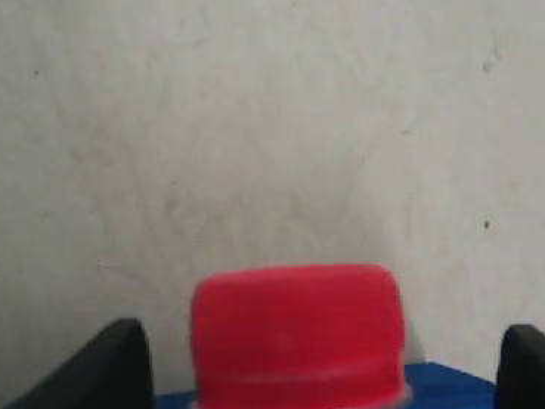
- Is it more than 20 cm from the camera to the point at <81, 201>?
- no
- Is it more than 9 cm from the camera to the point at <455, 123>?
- yes
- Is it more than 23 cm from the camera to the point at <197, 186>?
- no
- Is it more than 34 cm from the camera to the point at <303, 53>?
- no
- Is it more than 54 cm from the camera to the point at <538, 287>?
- no
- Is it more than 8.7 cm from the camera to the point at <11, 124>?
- yes
